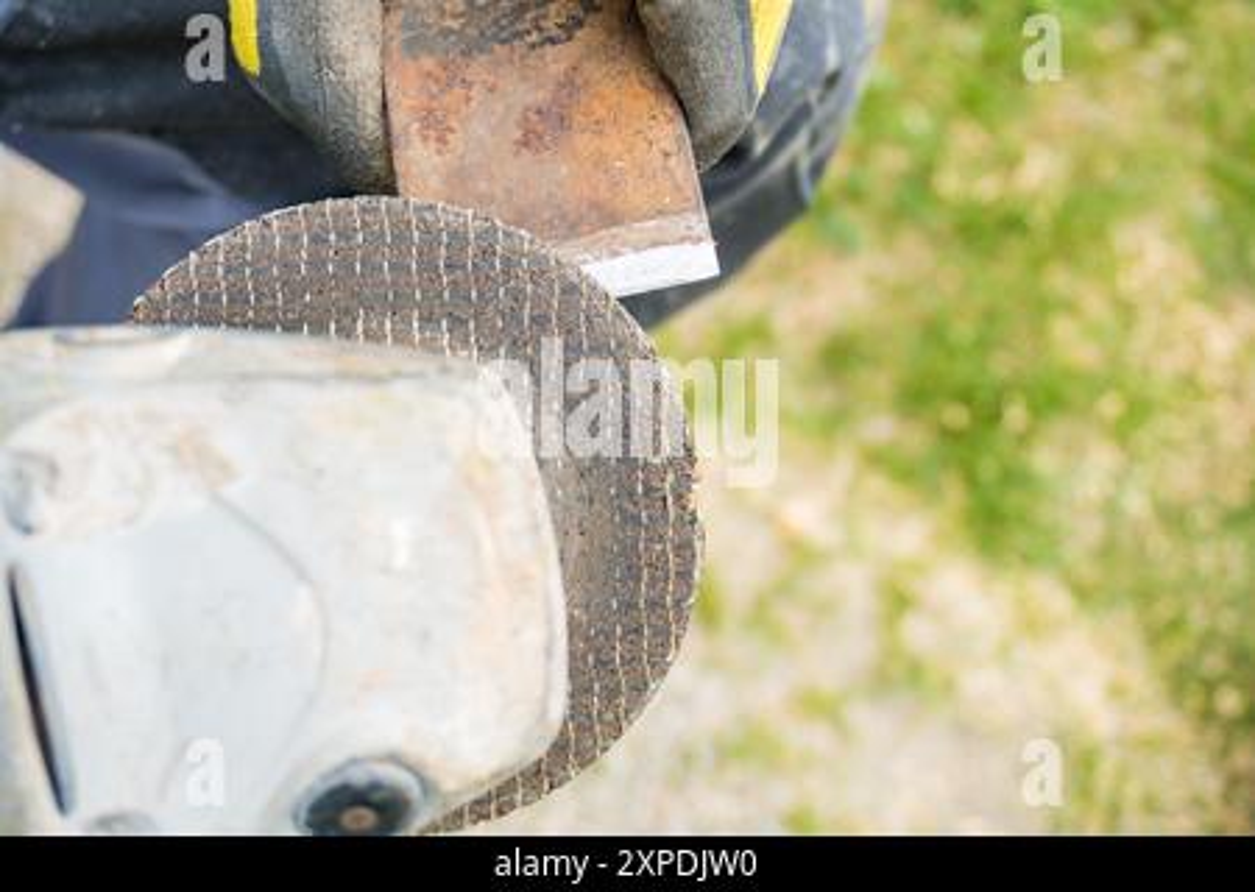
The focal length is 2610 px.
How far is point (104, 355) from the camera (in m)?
0.461
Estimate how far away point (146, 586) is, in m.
0.443
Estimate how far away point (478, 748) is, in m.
0.457
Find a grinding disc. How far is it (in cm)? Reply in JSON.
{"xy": [492, 321], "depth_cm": 51.3}
